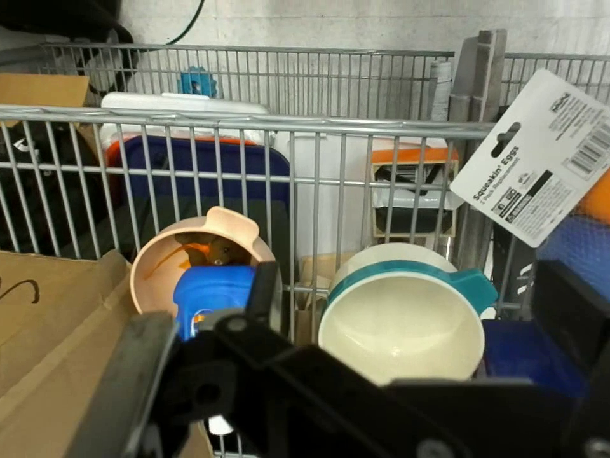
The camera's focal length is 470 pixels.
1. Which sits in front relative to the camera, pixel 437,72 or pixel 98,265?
Pixel 98,265.
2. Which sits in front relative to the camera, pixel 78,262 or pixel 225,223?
Pixel 225,223.
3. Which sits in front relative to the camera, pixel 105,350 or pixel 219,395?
Pixel 219,395.
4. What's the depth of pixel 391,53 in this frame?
877 millimetres.
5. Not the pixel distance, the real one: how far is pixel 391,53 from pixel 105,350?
733 millimetres.
